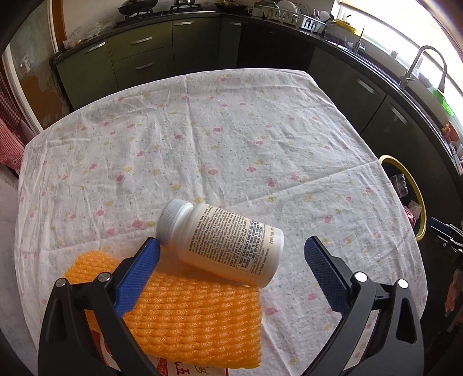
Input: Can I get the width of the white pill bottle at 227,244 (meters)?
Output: 0.041 m
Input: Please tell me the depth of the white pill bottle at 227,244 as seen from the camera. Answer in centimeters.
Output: 10.2 cm
